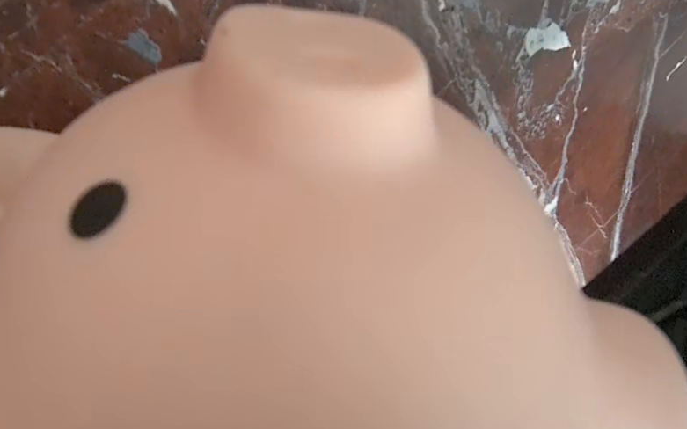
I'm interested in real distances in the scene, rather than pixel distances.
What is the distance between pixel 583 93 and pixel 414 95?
0.20m

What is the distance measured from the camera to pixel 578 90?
0.811ft

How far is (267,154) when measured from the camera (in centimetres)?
6.7

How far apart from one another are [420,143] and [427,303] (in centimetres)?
2.0

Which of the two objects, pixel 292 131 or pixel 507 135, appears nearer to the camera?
pixel 292 131

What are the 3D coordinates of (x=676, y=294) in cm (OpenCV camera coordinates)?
(7.5, 1.7, 14.2)

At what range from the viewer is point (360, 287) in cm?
6.2

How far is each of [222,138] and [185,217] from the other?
0.01m

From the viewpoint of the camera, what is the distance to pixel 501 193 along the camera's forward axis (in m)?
0.08

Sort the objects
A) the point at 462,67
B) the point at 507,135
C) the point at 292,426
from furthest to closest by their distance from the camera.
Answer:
the point at 507,135
the point at 462,67
the point at 292,426

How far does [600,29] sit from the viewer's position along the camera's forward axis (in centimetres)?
24.7

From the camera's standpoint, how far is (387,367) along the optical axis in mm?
61

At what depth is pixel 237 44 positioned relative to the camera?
7.1 centimetres

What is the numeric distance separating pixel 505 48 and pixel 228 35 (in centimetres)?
15.9

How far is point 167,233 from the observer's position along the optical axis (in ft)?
0.20

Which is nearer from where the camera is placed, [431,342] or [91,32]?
[431,342]

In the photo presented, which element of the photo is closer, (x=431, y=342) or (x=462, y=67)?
(x=431, y=342)

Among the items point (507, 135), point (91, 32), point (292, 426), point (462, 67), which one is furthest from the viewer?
point (507, 135)

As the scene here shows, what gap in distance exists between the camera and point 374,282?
63 millimetres

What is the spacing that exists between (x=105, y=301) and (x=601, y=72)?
24.1cm

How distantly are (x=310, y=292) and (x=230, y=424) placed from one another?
0.01 meters

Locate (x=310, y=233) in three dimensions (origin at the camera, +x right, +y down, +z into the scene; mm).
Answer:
(-4, 2, 63)

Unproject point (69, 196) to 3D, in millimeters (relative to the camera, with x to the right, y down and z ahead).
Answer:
(-33, -2, 67)
